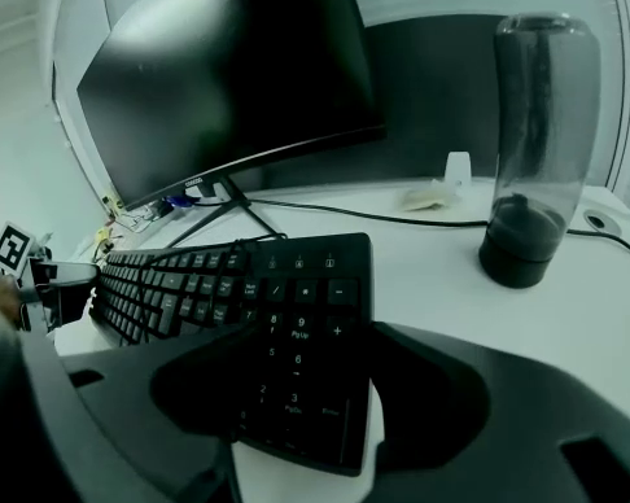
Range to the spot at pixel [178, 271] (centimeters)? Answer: Roughly 13.1 centimeters
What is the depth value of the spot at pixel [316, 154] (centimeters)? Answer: Roughly 31.1 centimeters
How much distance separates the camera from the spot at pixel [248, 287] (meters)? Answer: Roughly 0.110 meters
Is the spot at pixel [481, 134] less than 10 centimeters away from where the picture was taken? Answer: No
